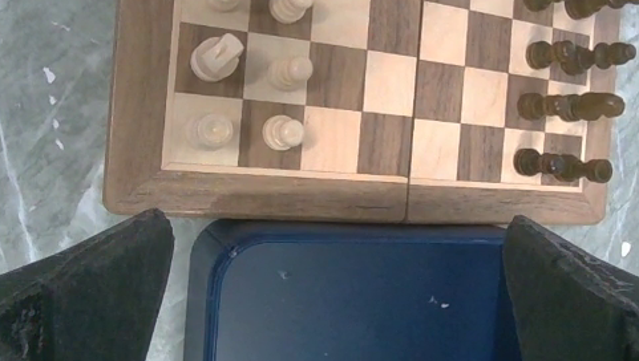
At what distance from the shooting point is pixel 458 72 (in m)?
0.301

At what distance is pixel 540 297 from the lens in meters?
0.117

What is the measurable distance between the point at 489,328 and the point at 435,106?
14.5 centimetres

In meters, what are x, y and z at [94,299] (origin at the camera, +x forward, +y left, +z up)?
(0.111, 0.042, -0.022)

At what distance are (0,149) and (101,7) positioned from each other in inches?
2.98

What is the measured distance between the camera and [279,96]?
268mm

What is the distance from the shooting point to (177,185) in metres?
0.256

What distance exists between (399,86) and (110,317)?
0.672ft

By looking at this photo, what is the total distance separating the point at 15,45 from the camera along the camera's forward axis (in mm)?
252

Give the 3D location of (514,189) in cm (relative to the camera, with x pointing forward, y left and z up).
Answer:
(32.0, -11.1, -0.5)

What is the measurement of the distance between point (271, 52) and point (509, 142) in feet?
0.472

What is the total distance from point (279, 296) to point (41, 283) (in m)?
0.209

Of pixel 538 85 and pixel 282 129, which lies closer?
pixel 282 129

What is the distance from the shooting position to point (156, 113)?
0.250 metres

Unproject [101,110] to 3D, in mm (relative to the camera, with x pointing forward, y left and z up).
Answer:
(266, 98, 32)

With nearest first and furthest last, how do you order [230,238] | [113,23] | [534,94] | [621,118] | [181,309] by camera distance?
[230,238], [113,23], [181,309], [534,94], [621,118]

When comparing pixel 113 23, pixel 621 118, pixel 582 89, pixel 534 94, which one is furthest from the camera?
pixel 621 118

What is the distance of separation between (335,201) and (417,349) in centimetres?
11.2

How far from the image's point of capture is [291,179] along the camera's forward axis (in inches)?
10.76

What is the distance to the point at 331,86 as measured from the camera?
27.6 centimetres

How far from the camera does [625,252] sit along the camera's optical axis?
389 mm

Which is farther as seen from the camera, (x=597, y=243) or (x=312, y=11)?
(x=597, y=243)

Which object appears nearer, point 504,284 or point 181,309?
point 181,309
